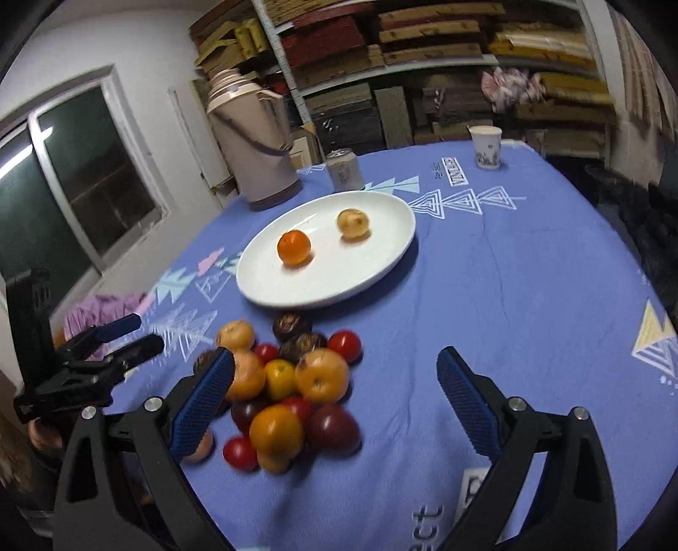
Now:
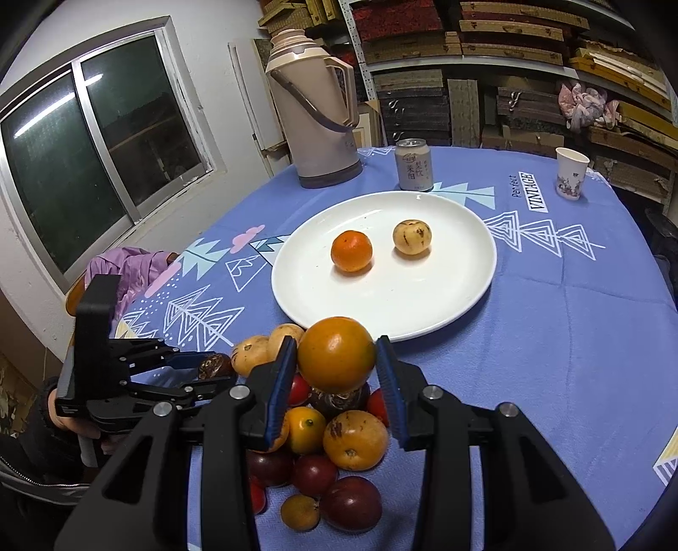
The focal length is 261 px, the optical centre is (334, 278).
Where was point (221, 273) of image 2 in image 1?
[193, 292]
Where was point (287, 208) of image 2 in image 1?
[241, 230]
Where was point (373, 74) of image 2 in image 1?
[305, 99]
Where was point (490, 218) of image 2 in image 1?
[415, 200]
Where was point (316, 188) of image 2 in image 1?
[264, 209]
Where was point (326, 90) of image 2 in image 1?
[261, 120]
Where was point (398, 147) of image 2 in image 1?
[328, 159]
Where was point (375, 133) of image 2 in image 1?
[314, 154]
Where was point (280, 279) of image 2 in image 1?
[244, 282]
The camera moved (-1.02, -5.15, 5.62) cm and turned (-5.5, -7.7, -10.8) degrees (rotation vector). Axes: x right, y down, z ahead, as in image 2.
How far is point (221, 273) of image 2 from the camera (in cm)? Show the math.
Same point in image 1: (193, 292)
Lens distortion: too large to triangulate
Depth ≈ 39.7 cm
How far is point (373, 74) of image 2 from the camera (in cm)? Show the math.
Same point in image 1: (305, 99)
Lens distortion: too large to triangulate
Depth ≈ 111.1 cm
